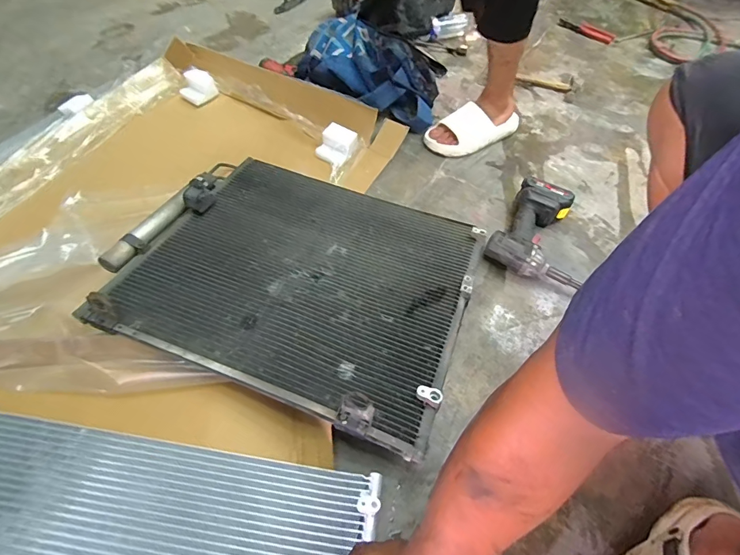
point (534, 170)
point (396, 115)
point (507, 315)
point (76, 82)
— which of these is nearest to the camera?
point (507, 315)

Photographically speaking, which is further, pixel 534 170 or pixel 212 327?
pixel 534 170

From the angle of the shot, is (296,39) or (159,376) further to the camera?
(296,39)

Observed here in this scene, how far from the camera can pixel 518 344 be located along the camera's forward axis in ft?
2.479

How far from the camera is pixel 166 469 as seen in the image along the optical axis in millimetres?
569

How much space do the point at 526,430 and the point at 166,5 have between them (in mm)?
1887

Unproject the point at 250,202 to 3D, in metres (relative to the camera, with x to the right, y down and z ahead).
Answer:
(-0.270, -0.169, 0.903)

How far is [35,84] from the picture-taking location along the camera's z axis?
1228mm

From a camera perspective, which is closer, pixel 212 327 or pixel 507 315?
pixel 212 327

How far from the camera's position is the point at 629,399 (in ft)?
0.690

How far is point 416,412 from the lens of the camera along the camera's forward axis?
605 mm

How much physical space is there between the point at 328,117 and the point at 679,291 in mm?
1025

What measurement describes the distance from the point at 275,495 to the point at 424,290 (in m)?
0.425

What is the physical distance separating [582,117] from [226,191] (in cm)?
98.8

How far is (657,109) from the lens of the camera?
0.511 m

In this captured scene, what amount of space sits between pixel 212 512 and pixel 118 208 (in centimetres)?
71.2

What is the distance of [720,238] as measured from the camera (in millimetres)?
163

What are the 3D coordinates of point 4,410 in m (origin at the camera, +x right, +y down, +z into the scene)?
(-0.548, 0.199, 0.600)

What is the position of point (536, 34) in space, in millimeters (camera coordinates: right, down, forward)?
(588, -858, 1409)

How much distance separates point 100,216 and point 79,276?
0.163 metres

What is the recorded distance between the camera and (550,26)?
1425mm

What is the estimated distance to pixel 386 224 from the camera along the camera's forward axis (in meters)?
0.891

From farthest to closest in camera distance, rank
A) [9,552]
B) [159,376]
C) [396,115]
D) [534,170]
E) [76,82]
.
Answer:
[76,82]
[396,115]
[534,170]
[159,376]
[9,552]
